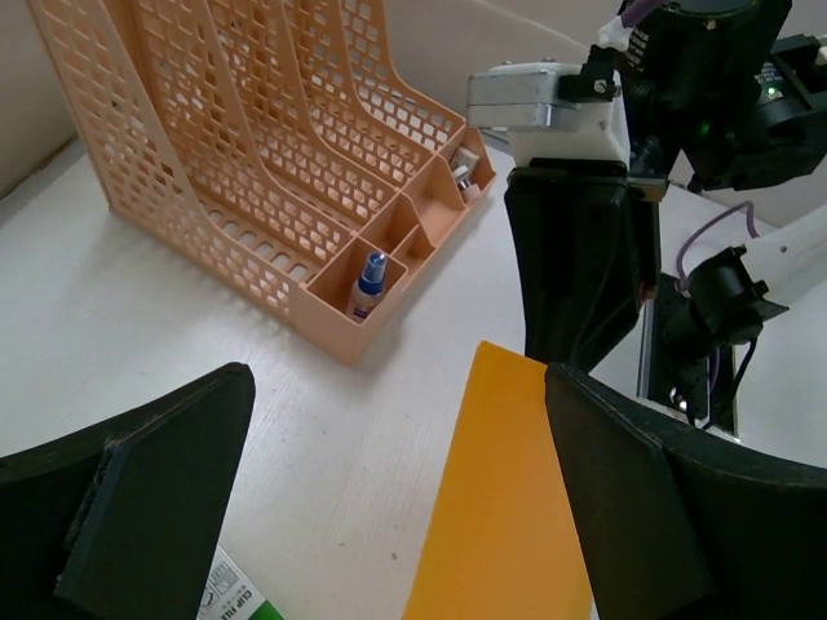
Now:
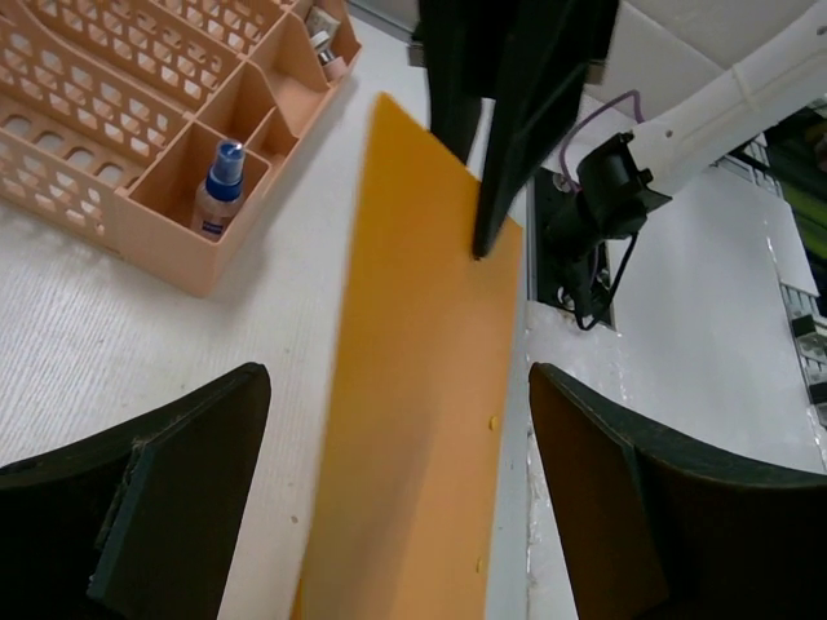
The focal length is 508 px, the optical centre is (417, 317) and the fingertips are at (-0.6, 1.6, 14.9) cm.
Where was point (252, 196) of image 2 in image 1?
[391, 292]
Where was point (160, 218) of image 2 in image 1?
[325, 305]
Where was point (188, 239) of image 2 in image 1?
[341, 321]
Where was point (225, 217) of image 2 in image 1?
[370, 306]
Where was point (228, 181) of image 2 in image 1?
[373, 280]
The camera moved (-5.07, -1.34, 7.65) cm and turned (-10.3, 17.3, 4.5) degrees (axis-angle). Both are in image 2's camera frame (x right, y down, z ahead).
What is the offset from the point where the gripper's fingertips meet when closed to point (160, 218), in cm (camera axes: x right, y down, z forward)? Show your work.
Match in image 1: (325, 305)
Lens distortion: small, but the parallax is too slight for a reliable depth
Depth by eye ≈ 31.9 cm
Right of the camera ≈ -16.3 cm
Down from the camera ≈ -6.3 cm
Offset = (right, down, depth) - fingertips = (-16.3, -6.3, 31.9) - (-0.6, 1.6, 14.9) = (-15.7, -7.9, 17.0) cm
Between the fingers? no
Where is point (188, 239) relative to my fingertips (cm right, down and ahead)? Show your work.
Match in image 1: (341, 321)
Lens distortion: small, but the parallax is too slight for a reliable depth
Depth by eye ≈ 32.9 cm
Right of the camera ≈ -15.0 cm
Down from the camera ≈ -5.1 cm
Offset = (right, down, depth) - fingertips = (-15.0, -5.1, 32.9) - (-0.6, 1.6, 14.9) = (-14.4, -6.7, 18.0) cm
Between the fingers? no
